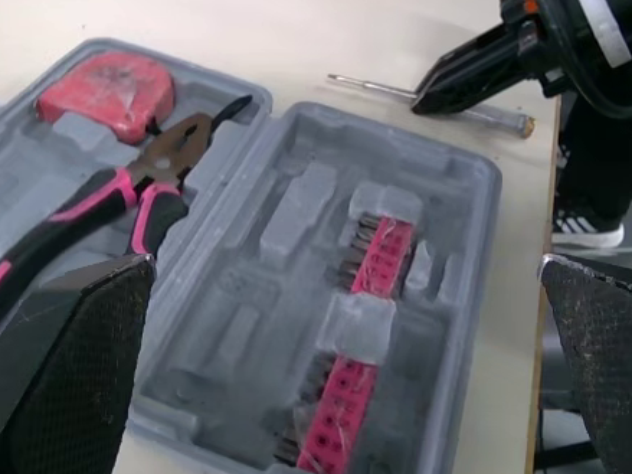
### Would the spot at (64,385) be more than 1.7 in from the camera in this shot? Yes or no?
Yes.

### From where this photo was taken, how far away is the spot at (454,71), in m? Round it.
0.34 m.

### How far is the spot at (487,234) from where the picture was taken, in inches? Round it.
11 in.

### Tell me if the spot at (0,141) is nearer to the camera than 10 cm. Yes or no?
No.

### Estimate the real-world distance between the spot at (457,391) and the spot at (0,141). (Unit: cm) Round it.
24 cm.

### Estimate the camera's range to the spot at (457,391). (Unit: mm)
223 mm.

